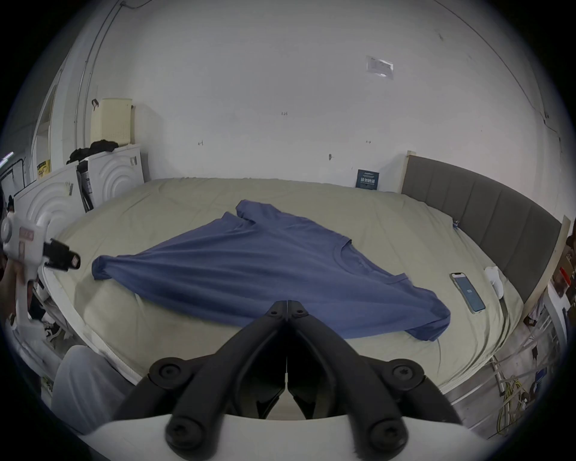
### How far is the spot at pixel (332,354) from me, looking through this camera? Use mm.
55 mm

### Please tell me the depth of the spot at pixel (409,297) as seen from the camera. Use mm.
259 mm

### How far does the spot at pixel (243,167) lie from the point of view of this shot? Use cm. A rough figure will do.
118 cm

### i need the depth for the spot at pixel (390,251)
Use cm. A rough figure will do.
42 cm

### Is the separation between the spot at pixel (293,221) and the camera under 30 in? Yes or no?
yes

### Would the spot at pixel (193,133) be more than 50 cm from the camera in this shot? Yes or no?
yes

